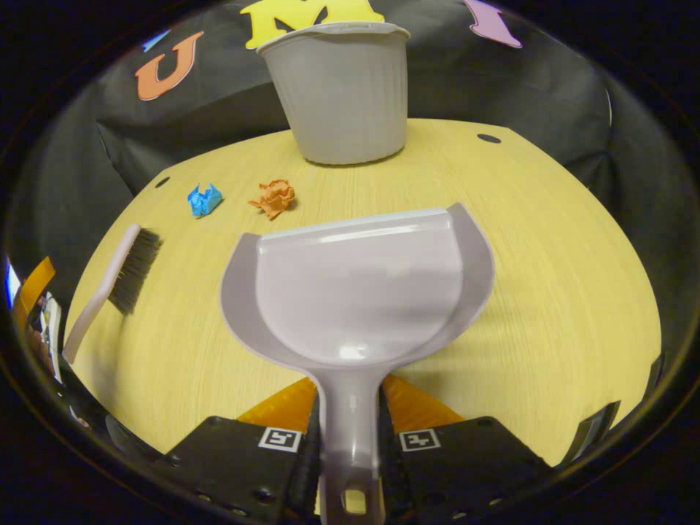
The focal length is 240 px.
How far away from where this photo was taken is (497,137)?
397 mm

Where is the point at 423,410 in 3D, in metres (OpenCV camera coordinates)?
(0.036, 0.083, 0.090)

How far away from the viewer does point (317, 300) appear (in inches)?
7.42

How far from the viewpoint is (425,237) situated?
0.655 ft

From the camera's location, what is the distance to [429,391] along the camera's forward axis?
13.7cm

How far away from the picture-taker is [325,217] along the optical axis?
0.877ft

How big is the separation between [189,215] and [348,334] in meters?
0.348

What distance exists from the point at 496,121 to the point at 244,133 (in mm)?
742

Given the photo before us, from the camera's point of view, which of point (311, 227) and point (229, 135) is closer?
point (311, 227)

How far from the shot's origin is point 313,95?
22.6 cm

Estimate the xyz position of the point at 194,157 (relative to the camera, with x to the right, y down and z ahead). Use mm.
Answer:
(-507, -390, 564)

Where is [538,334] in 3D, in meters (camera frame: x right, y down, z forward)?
(0.162, 0.069, 0.143)

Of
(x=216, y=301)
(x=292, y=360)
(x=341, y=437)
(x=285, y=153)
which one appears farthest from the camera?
(x=285, y=153)

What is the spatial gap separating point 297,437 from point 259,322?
0.123 m

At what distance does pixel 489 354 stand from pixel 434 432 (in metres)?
0.108

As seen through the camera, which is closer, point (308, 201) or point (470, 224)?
point (470, 224)

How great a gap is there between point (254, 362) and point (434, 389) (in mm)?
143

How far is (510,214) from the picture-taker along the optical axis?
0.235 meters

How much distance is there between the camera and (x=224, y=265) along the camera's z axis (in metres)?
0.240

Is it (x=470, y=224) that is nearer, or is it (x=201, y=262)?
(x=470, y=224)

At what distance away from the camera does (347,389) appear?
0.360 feet

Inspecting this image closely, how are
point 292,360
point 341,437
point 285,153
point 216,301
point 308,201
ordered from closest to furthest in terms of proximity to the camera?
1. point 341,437
2. point 292,360
3. point 216,301
4. point 308,201
5. point 285,153

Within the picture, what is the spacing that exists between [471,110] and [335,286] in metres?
0.658
